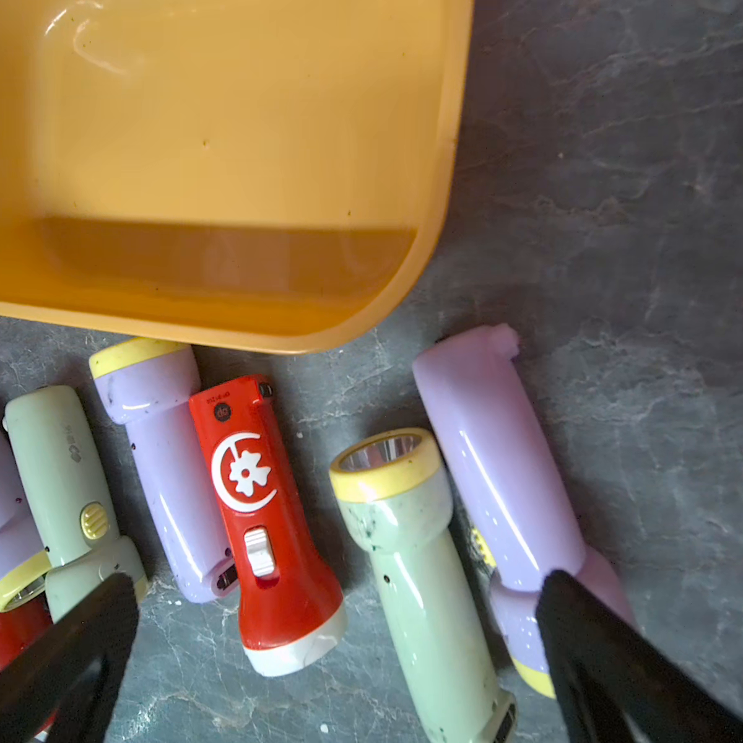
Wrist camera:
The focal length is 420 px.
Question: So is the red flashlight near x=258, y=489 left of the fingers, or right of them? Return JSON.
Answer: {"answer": "left"}

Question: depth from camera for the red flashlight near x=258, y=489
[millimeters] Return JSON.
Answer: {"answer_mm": 183}

